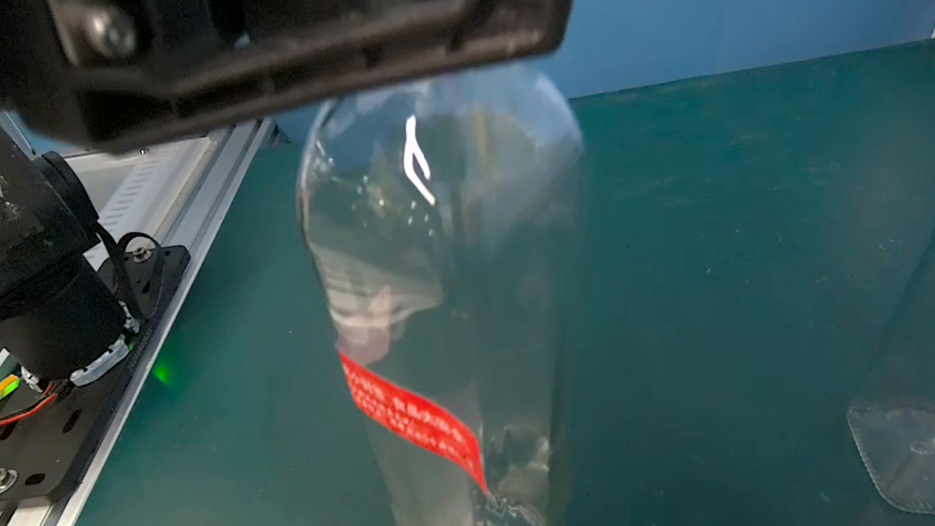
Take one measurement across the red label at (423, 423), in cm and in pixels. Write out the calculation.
Physical size ≈ 4.1 cm
Edge pixels: (344, 372), (482, 462)
Size in the image = √((482 − 344)² + (462 − 372)²) = 165 px
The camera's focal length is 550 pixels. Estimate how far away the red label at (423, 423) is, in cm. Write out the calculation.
Distance from the camera = focal length × physical size ÷ size in the image = 550 × 4.1 ÷ 165 = 13.7 cm
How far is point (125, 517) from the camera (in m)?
0.294
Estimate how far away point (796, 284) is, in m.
0.340
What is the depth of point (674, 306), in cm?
34.3
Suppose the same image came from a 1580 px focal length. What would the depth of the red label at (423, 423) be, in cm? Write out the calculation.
Distance from the camera = focal length × physical size ÷ size in the image = 1580 × 4.1 ÷ 165 = 39.3 cm
